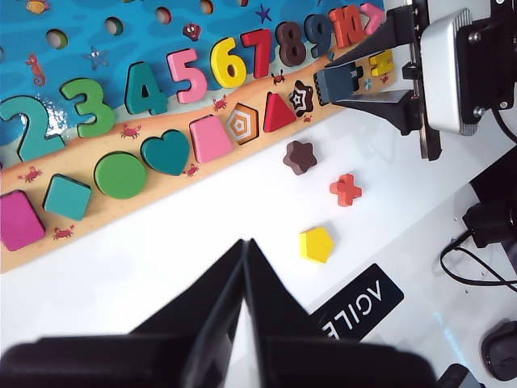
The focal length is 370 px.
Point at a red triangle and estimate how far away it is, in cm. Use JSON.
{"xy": [279, 115], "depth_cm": 32.5}
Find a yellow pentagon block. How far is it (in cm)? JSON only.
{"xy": [317, 244], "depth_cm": 33.1}
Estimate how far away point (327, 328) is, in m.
0.38
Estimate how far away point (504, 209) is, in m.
0.50
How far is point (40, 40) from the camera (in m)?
0.22
